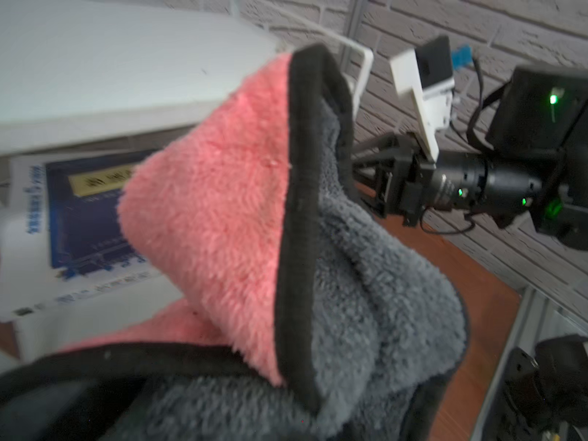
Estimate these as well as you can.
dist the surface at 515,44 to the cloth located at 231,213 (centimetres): 67
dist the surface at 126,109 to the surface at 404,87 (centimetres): 20
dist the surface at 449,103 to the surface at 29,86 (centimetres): 27
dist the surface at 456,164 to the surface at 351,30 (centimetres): 61
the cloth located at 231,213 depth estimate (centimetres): 5
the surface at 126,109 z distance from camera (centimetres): 13
